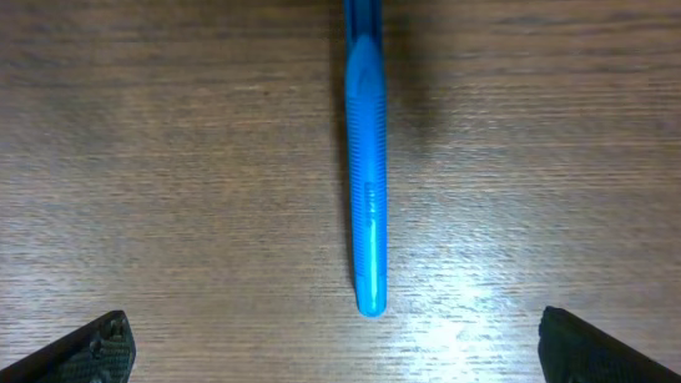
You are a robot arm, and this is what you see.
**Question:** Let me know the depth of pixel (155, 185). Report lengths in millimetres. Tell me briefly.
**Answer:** In camera coordinates, pixel (155, 185) has a depth of 131 mm.

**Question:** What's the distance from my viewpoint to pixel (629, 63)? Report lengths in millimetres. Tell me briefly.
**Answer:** Along the camera's viewing axis, pixel (629, 63) is 124 mm out.

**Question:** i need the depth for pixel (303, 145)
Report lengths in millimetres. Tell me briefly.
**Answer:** The depth of pixel (303, 145) is 128 mm.

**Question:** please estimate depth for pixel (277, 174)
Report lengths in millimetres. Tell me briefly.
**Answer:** Looking through the camera, pixel (277, 174) is about 131 mm away.

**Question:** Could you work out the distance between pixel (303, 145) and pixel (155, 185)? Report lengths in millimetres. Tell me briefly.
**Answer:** The segment joining pixel (303, 145) and pixel (155, 185) has a length of 51 mm.

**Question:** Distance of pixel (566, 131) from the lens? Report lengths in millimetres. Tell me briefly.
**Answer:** Pixel (566, 131) appears at a camera distance of 130 mm.

